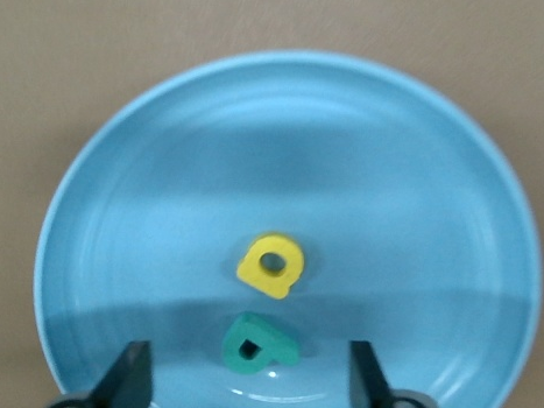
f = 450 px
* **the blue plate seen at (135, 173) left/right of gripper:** left
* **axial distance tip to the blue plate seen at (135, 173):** 1.5 centimetres
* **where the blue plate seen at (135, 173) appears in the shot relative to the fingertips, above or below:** above
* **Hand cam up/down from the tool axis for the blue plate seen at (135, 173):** up
